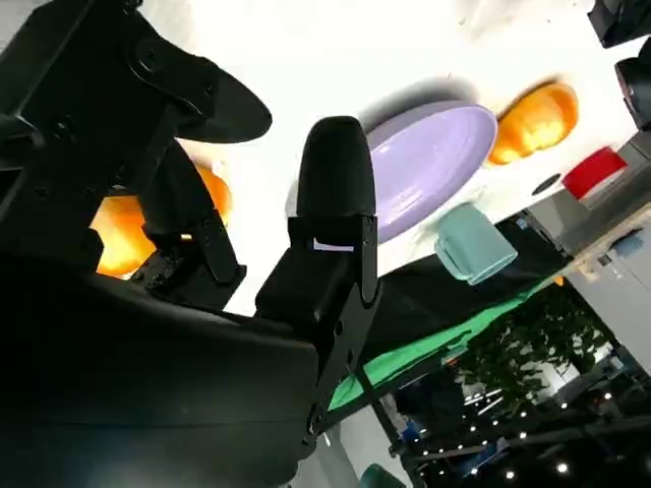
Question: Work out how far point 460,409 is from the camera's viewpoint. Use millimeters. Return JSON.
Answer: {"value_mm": 3203}

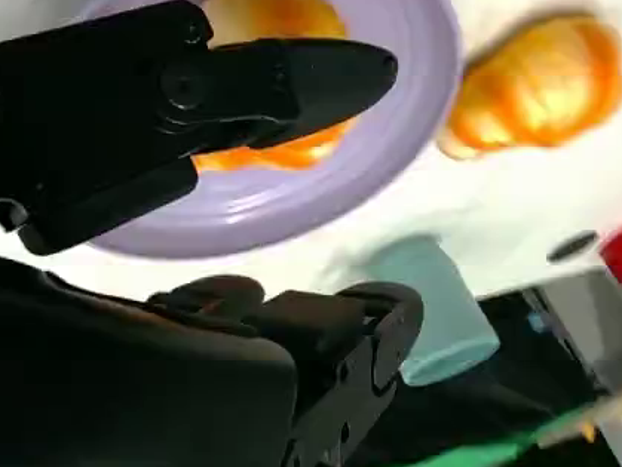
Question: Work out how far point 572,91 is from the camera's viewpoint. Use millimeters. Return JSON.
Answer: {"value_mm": 283}

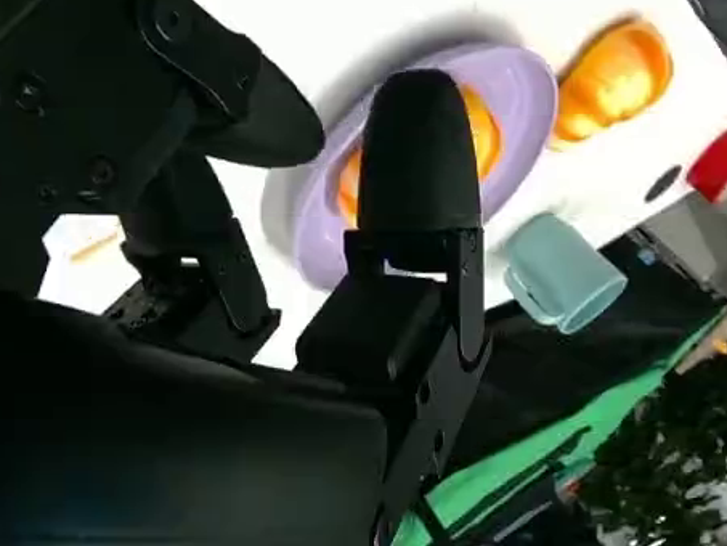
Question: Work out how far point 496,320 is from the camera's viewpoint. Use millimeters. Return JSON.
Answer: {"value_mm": 1065}

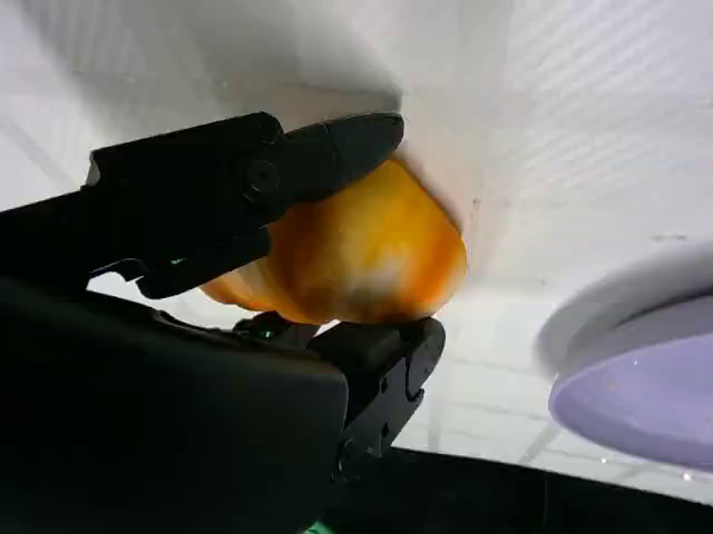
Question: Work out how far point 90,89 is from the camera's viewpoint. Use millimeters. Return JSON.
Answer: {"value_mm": 143}

